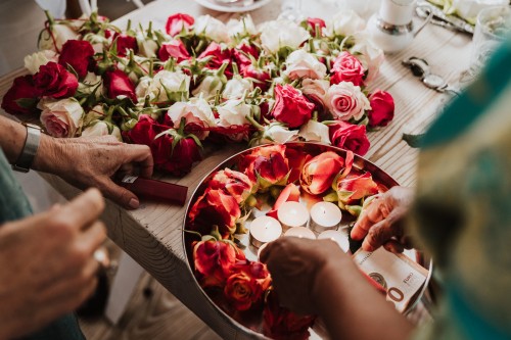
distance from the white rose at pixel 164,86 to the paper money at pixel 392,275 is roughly 0.37m
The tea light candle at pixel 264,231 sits 0.84m from the camera.
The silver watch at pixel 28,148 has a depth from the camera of 0.85m.
